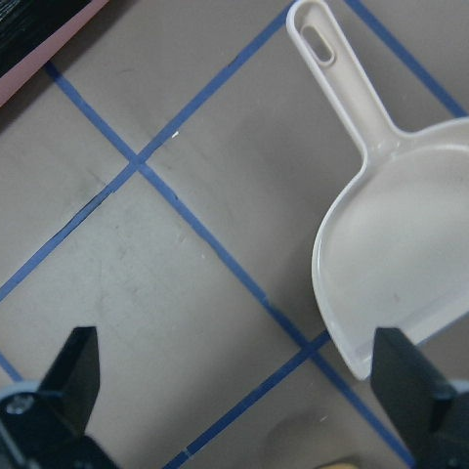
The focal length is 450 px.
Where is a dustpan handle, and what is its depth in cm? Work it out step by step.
Location: (316, 33)
Endpoints: (323, 88), (360, 66)
Apparent size = sqrt((360 - 323)^2 + (88 - 66)^2) = 43 px
Real size: about 3.9 cm
Depth = focal length * real size / apparent size = 450 * 3.9 / 43 = 40.8 cm
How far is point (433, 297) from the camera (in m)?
0.40
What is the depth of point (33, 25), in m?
0.39
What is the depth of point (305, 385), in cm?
41.2
